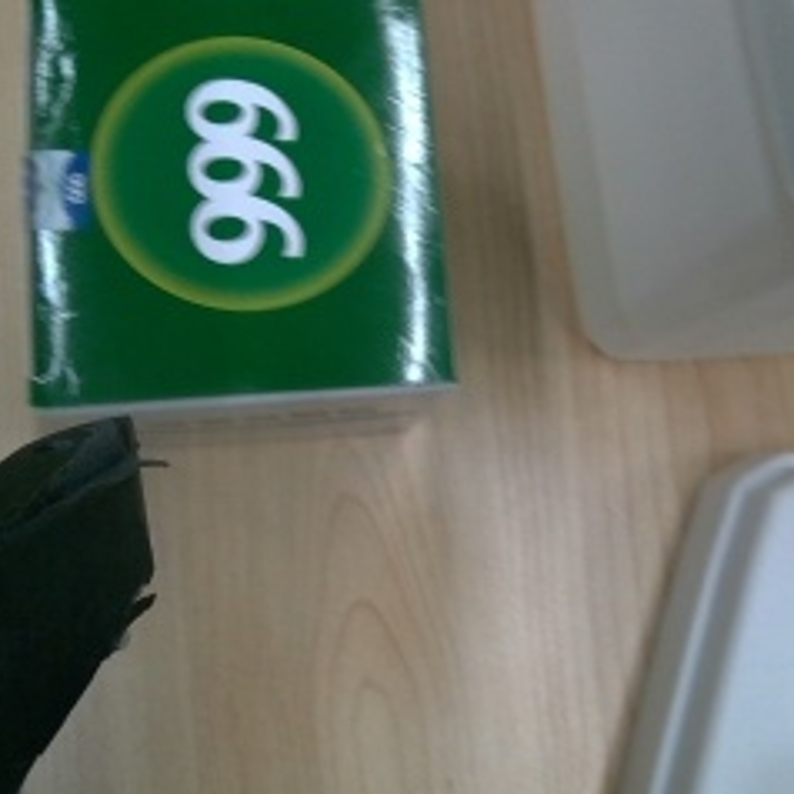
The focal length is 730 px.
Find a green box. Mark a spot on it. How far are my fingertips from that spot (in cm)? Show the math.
Where the fingertips would meet: pixel (499, 455), depth: about 11.2 cm
Green box: pixel (238, 295), depth: about 13.2 cm
Ahead = object depth - fingertip depth = 13.2 - 11.2 = 2.0 cm
Right of the fingertips: about -4.6 cm
Down from the fingertips: about -2.8 cm
Total distance = sqrt(ahead^2 + right^2 + down^2) = sqrt(2.0^2 + (-4.6)^2 + (-2.8)^2) = 5.7 cm
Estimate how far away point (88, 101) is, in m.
0.13
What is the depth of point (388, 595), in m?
0.20
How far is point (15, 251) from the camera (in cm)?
20.0
